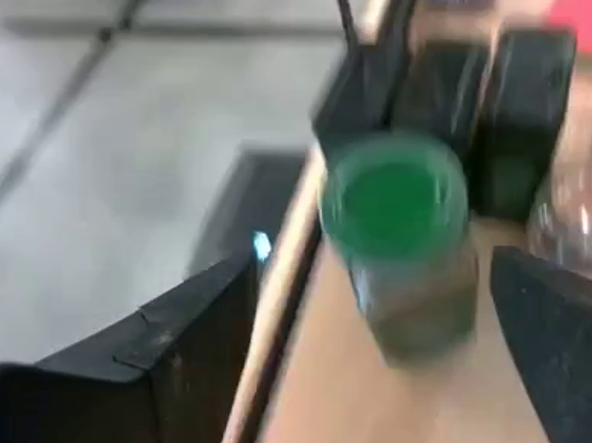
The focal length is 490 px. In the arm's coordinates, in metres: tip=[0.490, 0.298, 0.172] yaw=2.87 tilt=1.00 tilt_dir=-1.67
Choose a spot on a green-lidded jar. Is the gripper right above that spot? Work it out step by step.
Green-lidded jar: at (398, 248)
Going straight down, the gripper lands at: (434, 393)
Offset right in the picture: about 0.002 m
Offset up in the picture: about 0.014 m
Picture right, in the arm's axes = (cos(yaw), sin(yaw)) = (cos(2.87), sin(2.87)) = (-0.963, 0.268)
Picture up, in the arm's axes = (-sin(yaw), cos(yaw)) = (-0.268, -0.963)
Move = offset right * picture right + offset up * picture up = 0.002 * (-0.963, 0.268) + 0.014 * (-0.268, -0.963) = (-0.006, -0.013) m
Target = tip + move = (0.490, 0.298) + (-0.006, -0.013) = (0.484, 0.285) m
Distance to move = sqrt((-0.006)^2 + (-0.013)^2) = 0.014 m
Lined up (within 0.02 m)? 0.014 < 0.02, so yes
